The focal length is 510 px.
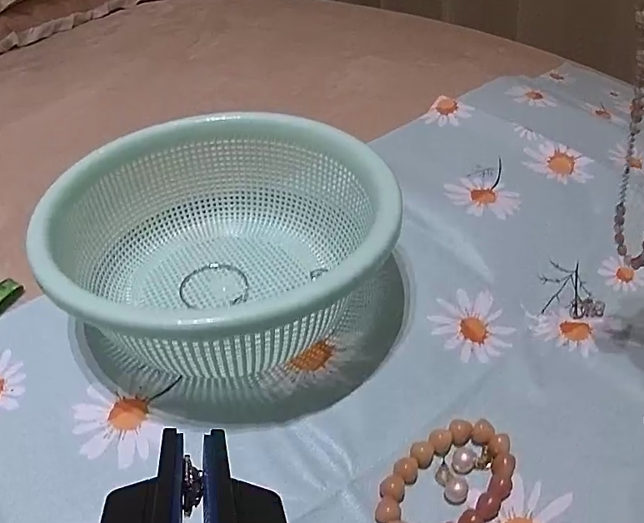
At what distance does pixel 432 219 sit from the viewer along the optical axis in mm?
371

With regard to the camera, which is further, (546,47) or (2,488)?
(546,47)

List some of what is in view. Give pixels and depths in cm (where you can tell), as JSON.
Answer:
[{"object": "mint-green perforated plastic basket", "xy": [214, 241], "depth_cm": 36.3}, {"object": "small metal trinket", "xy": [190, 483]}]

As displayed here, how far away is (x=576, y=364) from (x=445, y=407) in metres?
0.094

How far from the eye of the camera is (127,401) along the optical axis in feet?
0.838

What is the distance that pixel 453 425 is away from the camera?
24.9 centimetres

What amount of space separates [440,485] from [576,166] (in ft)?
1.064

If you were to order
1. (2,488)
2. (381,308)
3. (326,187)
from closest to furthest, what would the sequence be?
(2,488) → (381,308) → (326,187)

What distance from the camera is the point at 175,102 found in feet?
1.891

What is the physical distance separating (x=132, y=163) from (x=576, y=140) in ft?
1.346

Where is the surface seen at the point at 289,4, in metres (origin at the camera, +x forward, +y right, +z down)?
(1.006, -0.040, -0.550)

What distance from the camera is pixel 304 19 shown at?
87.5cm

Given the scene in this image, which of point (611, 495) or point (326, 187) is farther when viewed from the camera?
point (326, 187)

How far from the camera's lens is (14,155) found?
0.515 m

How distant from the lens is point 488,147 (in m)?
0.456

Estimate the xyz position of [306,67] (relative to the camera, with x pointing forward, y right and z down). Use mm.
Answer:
(640, -10, -253)

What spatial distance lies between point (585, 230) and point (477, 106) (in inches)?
7.88

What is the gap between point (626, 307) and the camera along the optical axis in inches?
12.19
